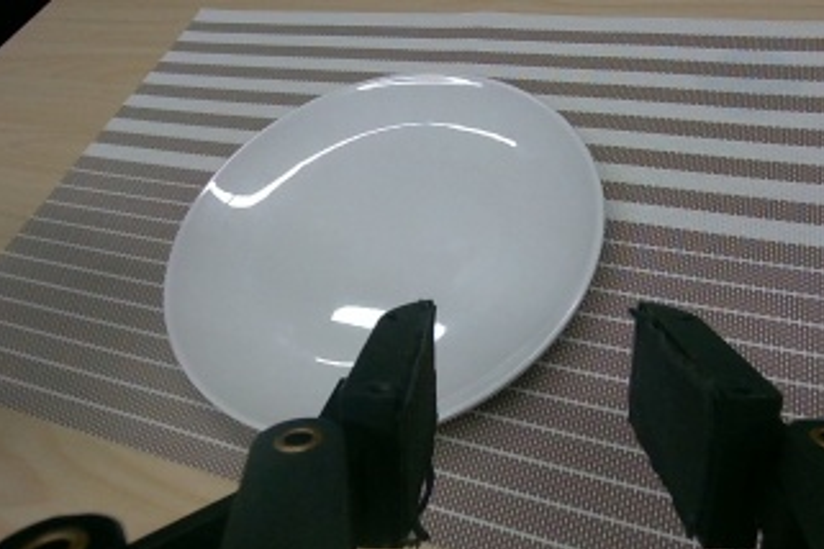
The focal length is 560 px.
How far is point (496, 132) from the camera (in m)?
0.280
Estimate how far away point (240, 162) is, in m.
0.291
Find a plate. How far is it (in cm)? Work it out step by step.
Pixel: (409, 193)
Edges: (170, 258), (601, 239)
Apparent size = √((601 - 170)² + (258 - 239)²) = 431 px
Real size ≈ 19.9 cm
Distance = focal length × real size / apparent size = 560 × 19.9 / 431 = 25.9 cm
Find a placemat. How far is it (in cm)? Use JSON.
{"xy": [738, 119], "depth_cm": 26.9}
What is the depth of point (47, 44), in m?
0.428
